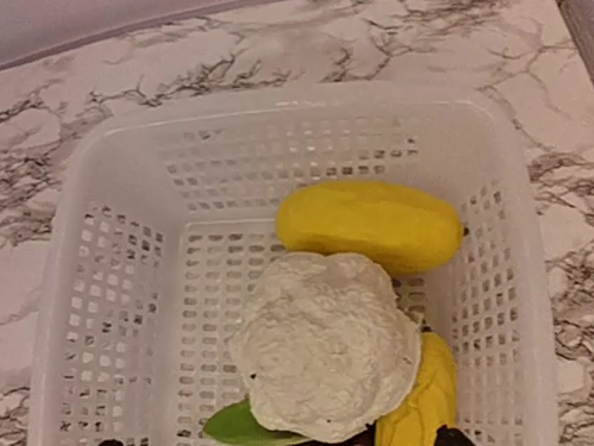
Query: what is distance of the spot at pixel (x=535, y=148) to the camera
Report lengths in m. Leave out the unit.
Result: 0.346
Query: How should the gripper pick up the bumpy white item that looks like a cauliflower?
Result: Grip it gently around its sides with the jaws opened wide, so its bumpy surface isn't crushed.
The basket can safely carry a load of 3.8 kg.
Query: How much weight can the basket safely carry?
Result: The basket can safely carry 3.8 kg.
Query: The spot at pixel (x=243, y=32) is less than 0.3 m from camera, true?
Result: Nope
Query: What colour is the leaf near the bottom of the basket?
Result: The leaf is green.
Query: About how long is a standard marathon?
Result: About 42.2 kilometres
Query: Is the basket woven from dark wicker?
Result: No, the basket is made of pale, translucent plastic with small holes in it.
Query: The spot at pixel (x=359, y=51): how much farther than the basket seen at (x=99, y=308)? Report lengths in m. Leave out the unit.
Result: 0.126
